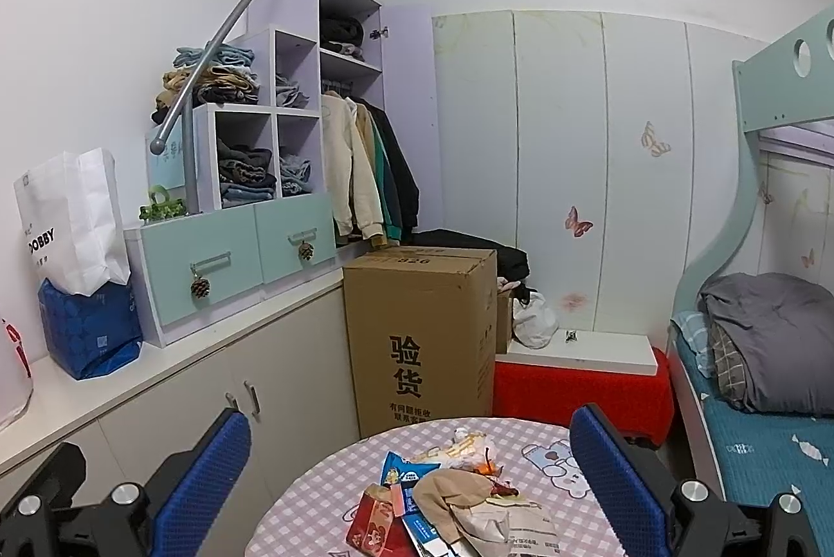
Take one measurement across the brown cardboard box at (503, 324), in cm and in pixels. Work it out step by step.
True size ≈ 25.4 cm
Opposite edges: (503, 354), (505, 292)
Size in pixels = √((505 − 503)² + (354 − 292)²) = 62 px
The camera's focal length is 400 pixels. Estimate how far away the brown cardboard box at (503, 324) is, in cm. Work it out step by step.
Depth = focal length × true size ÷ size in pixels = 400 × 25.4 ÷ 62 = 163.9 cm
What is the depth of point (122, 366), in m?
0.736
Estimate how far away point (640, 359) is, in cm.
139.6
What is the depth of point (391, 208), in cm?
146.5
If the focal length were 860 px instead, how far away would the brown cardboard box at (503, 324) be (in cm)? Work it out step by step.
Depth = focal length × true size ÷ size in pixels = 860 × 25.4 ÷ 62 = 352.3 cm
